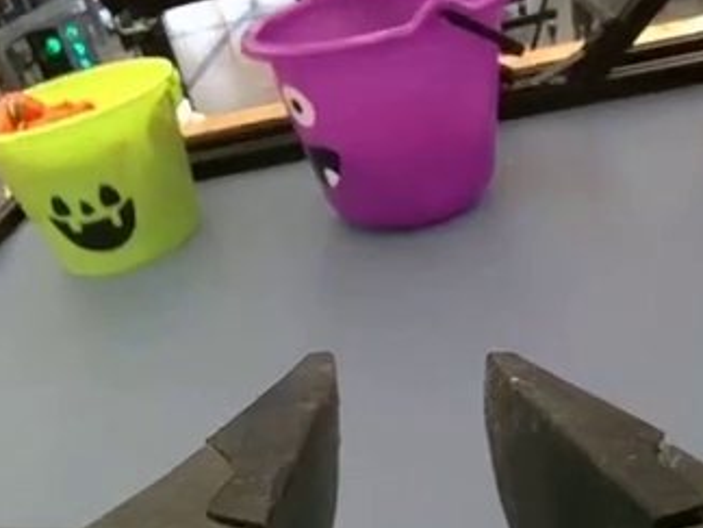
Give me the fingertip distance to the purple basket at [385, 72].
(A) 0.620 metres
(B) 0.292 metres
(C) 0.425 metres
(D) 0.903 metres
(B) 0.292 metres
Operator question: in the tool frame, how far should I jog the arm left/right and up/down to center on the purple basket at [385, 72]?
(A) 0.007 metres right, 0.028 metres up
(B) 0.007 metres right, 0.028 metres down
(A) 0.007 metres right, 0.028 metres up
